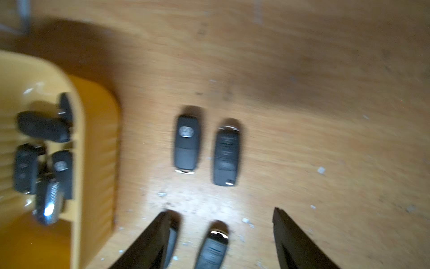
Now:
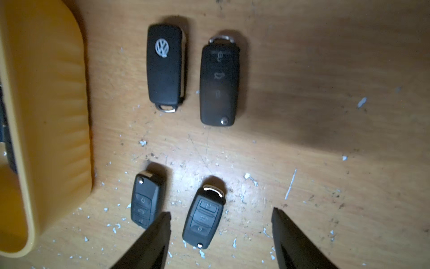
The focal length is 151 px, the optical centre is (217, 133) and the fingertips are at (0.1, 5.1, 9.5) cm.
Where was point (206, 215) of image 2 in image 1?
[213, 254]
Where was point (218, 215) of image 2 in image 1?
[223, 253]
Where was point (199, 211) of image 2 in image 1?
[208, 251]
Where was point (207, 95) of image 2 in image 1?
[218, 165]
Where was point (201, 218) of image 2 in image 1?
[210, 257]
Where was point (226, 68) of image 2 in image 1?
[232, 148]
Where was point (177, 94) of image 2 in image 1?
[195, 162]
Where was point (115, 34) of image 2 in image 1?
[146, 113]
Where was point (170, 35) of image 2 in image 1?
[193, 124]
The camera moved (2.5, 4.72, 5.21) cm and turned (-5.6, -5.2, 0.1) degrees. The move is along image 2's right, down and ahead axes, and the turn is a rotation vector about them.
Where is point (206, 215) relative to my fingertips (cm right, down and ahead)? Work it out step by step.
In image 1: (213, 254)
Lens distortion: small
Corrected for the turn = (213, 254) rotated by (5.6, 5.2, -0.1) degrees = (227, 232)
Shift in x = 227 − 206 = 21 px
Pixels from centre = 227 − 217 = 10 px
Depth = (focal length × move right − pixels from centre × move ahead) ÷ shift = (151 × 2.5 − 10 × 5.21) ÷ 21 = (377.5 − 52.1) ÷ 21 = 325.4 ÷ 21 = 15.5 cm
Right of the camera ≈ -1.2 cm
Down from the camera ≈ 7.9 cm
From the fingertips = (right, down, depth) − fingertips = (-1.2, 7.9, 15.5) − (0.1, 5.1, 9.5) = (-1.3, 2.8, 6.0) cm
Would closing now pinch that exact spot? no
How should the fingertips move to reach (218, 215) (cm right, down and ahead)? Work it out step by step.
In image 1: (223, 253)
Lens distortion: small
Corrected for the turn = (223, 253) rotated by (5.6, 5.2, -0.1) degrees = (236, 231)
Shift in x = 236 − 218 = 18 px
Pixels from centre = 236 − 217 = 19 px
Depth = (focal length × move right − pixels from centre × move ahead) ÷ shift = (151 × 2.5 − 19 × 5.21) ÷ 18 = (377.5 − 98.99) ÷ 18 = 278.51 ÷ 18 = 15.5 cm
Right of the camera ≈ 0.1 cm
Down from the camera ≈ 7.9 cm
From the fingertips = (right, down, depth) − fingertips = (0.1, 7.9, 15.5) − (0.1, 5.1, 9.5) = (0.0, 2.8, 6.0) cm
Would closing now pinch that exact spot? no
